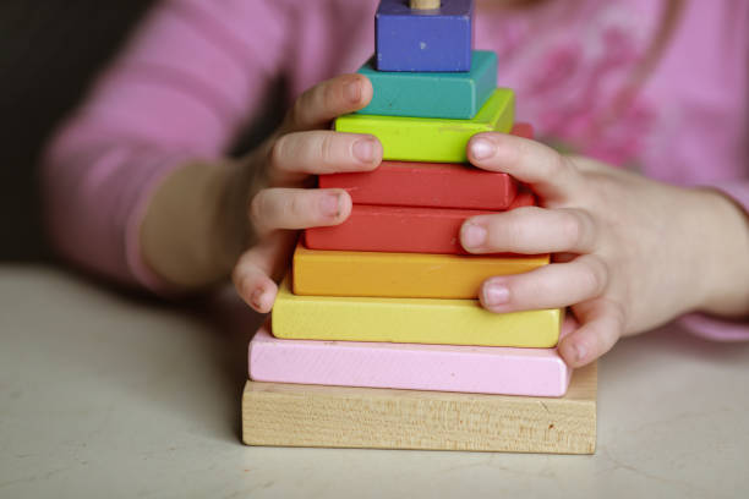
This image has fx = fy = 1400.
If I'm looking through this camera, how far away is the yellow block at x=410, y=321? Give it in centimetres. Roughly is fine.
roughly 40 cm
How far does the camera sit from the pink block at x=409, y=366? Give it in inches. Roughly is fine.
roughly 16 in
